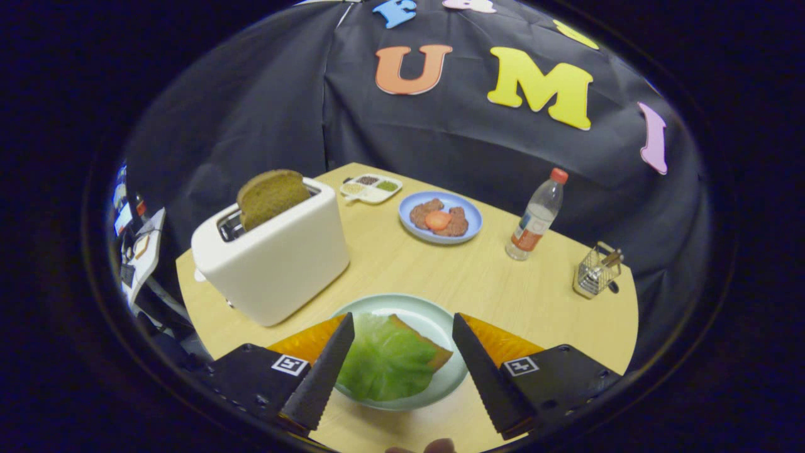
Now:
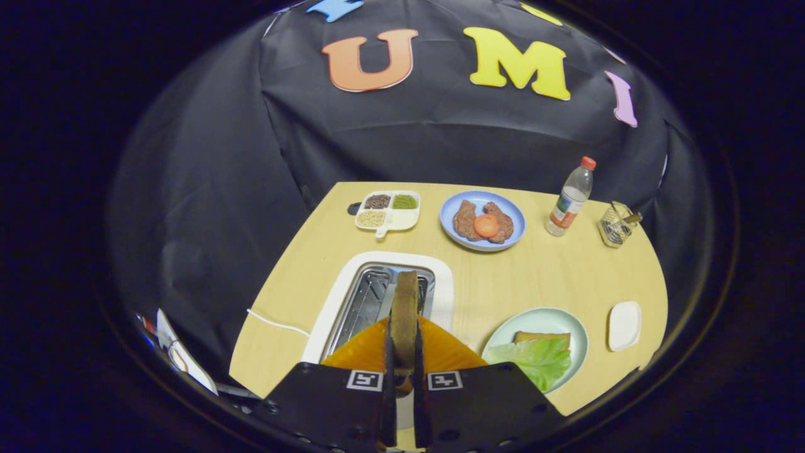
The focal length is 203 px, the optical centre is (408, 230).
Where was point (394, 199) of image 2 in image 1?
[380, 182]
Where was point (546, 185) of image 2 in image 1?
hidden
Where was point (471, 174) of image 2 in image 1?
[468, 186]
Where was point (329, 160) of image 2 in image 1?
[356, 145]
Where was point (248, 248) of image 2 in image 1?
hidden
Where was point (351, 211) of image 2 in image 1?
[345, 181]
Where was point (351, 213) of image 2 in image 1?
[343, 182]
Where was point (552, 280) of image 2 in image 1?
[475, 290]
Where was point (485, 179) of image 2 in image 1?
[475, 193]
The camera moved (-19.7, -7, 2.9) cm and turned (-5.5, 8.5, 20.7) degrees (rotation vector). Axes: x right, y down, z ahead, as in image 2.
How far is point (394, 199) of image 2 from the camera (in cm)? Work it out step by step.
In image 1: (380, 182)
Lens distortion: too large to triangulate
Depth by eye ≈ 53.4 cm
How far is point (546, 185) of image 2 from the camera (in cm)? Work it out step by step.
In image 1: hidden, so can't triangulate
Depth by eye ≈ 62.6 cm
